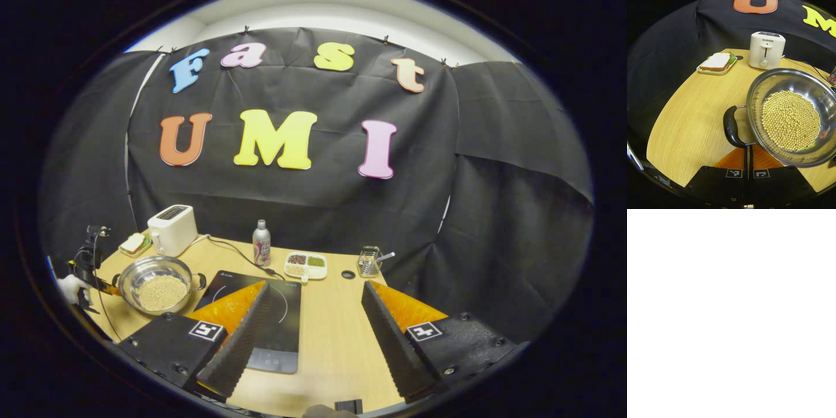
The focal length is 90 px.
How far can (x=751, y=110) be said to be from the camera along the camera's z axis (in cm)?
14.2

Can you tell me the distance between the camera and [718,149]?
16.8 cm

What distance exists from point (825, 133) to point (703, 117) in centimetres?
31.7

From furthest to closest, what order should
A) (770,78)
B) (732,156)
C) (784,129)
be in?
(770,78) > (784,129) > (732,156)

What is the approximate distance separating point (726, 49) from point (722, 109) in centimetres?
50.3

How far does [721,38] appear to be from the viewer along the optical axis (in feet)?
1.574

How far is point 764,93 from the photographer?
21.6cm

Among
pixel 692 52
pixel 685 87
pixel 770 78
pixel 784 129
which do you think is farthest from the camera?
pixel 692 52

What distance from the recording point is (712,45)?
1.758 ft

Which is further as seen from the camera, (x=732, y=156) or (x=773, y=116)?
(x=773, y=116)

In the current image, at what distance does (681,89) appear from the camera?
29.0 cm

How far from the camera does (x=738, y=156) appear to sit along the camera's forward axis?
10.1cm

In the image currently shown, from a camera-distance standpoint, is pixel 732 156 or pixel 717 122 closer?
pixel 732 156

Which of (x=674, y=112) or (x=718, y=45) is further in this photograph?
(x=718, y=45)

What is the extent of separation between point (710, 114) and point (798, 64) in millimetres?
498

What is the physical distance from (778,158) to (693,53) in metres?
0.706

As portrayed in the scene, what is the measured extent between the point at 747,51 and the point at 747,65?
0.193 meters

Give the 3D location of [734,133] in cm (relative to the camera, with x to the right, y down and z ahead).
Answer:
(0.3, 5.1, 13.6)

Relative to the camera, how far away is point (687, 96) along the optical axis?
0.875ft

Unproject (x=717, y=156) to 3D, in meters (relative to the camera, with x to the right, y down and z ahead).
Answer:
(-0.034, 0.117, 0.159)

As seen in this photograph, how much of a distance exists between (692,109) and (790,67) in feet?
1.428

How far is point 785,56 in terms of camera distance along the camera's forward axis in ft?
1.310

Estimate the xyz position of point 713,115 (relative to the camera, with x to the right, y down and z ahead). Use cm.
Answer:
(-4.5, 2.9, 22.0)
